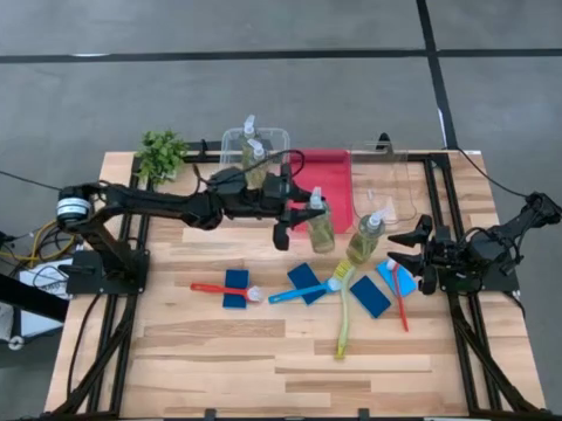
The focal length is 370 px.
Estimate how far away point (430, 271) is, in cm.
79.0
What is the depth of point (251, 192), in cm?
78.1
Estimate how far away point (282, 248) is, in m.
0.761
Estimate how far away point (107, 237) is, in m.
0.827
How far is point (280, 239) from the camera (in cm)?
72.4
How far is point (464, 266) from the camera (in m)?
0.828
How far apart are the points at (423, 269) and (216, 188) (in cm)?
47.9
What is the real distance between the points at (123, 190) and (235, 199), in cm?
20.9
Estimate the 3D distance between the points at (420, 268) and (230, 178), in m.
0.453
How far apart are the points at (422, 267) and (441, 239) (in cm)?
7.6
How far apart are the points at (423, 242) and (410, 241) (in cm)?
2.9
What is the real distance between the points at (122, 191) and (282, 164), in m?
0.318
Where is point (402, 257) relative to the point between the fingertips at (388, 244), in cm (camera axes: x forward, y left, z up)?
-2.9, -2.4, -2.6
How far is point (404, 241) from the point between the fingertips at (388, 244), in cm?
4.8
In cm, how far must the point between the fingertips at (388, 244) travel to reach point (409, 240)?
5.6
